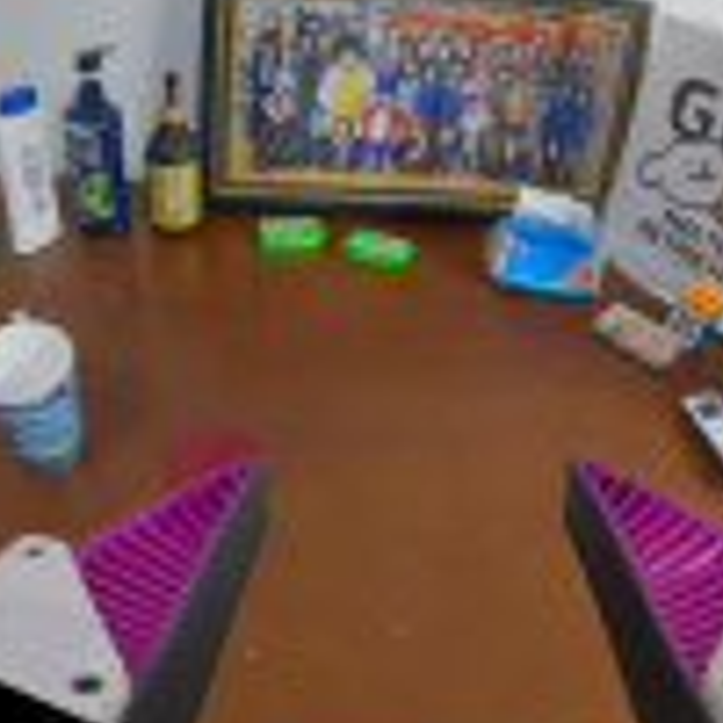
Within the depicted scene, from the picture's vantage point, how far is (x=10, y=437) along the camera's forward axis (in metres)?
0.445

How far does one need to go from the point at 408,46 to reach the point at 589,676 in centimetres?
72.8

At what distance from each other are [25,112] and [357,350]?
47.3cm

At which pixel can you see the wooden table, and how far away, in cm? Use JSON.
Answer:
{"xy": [408, 437], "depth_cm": 57.0}

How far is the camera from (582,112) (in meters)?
0.792

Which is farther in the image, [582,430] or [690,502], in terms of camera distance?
[582,430]

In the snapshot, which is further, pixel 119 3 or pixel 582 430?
pixel 119 3

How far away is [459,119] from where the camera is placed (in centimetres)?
79.0

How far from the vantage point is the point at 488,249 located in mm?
767

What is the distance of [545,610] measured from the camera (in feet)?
1.450

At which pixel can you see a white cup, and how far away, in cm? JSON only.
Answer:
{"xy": [25, 379], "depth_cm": 49.2}

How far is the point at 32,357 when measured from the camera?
0.488 metres

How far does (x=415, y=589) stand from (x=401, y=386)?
0.717 feet

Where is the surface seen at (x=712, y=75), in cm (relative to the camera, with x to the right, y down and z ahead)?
(39.9, -31.0, 58.3)

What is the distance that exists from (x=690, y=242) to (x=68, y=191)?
0.862 metres

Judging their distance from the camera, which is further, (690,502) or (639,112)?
(639,112)

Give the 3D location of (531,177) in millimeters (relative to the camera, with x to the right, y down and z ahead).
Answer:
(239, -256, 841)

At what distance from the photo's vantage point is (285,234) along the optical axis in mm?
767

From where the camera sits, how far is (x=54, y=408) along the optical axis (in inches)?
17.13
